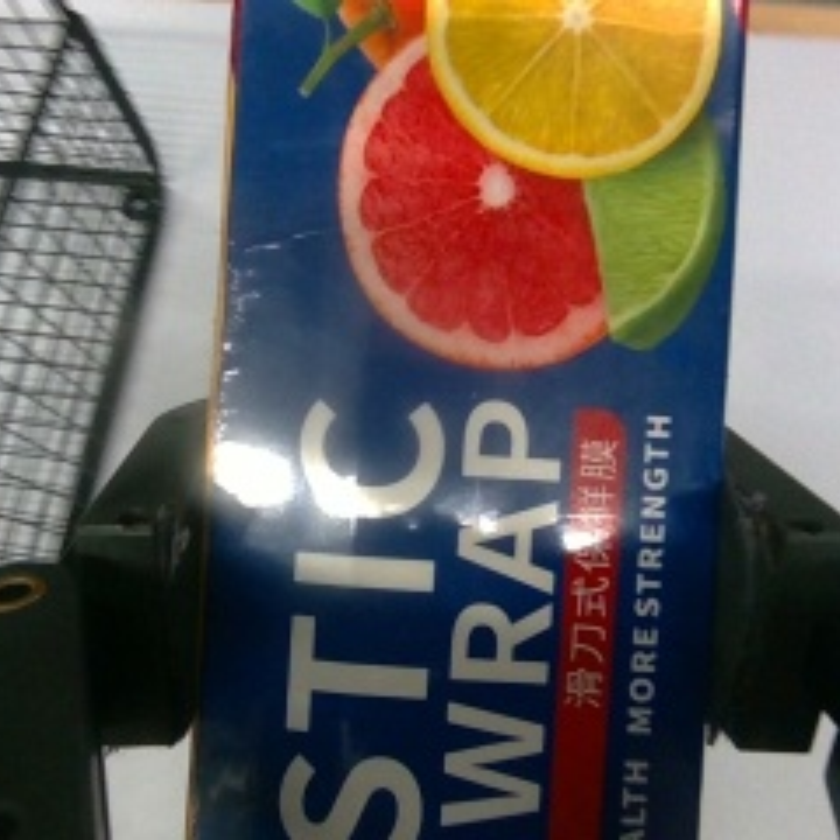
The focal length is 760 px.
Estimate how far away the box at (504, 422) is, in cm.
6.9
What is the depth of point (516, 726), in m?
0.065
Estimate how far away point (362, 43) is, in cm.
6.6
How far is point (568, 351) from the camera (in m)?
0.069
